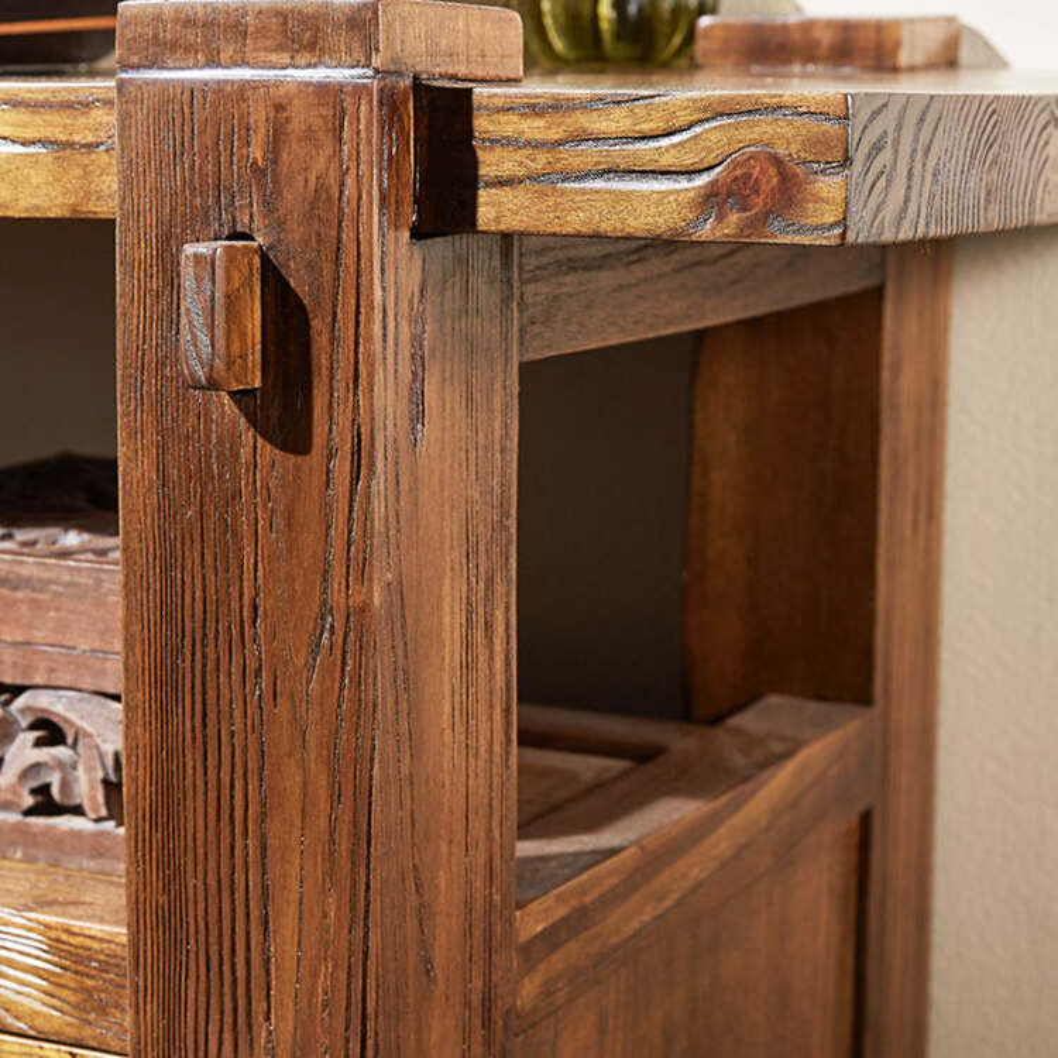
Input: In this image, is the protruding wood peg at (222, 315) over 200 centimeters away from the camera? Yes or no?
Output: no
Input: Please verify whether the lens is less than 69 centimeters from the reddish brown wood at (827, 41). Yes or no?
Output: no
Input: Can you tell how far the surface at (223, 840) is from the camera? (Unit: cm) Leave out the unit.
Output: 87.2
Input: Is the surface at (804, 205) less than 56 centimeters away from where the picture was taken? Yes or no?
Output: no
Input: Is the surface at (129, 38) in excess of 200 centimeters from the lens? Yes or no?
Output: no
Input: What distance separates the surface at (440, 648) from the camera? (Unit: cm) Leave out the unit.
Output: 87.9
